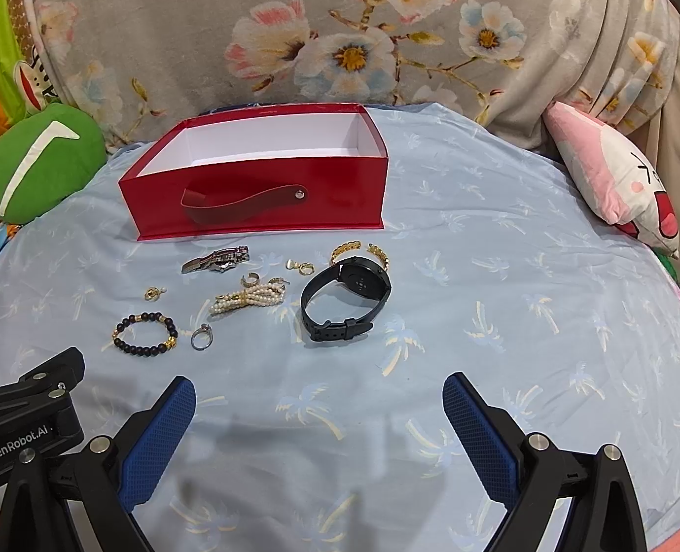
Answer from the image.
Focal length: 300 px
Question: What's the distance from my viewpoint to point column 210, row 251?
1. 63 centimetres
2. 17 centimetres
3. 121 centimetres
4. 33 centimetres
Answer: 4

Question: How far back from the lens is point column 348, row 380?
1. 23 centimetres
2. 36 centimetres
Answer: 1

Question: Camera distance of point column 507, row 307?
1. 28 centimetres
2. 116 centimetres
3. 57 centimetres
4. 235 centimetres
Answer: 1

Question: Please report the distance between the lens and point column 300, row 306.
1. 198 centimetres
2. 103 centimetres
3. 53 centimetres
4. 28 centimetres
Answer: 4

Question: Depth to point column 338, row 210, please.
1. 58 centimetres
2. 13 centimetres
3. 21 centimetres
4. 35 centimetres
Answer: 4

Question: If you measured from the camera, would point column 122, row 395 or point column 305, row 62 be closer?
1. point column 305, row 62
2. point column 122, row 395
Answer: 2

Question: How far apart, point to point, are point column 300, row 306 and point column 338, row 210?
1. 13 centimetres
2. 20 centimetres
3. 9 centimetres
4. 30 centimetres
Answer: 1

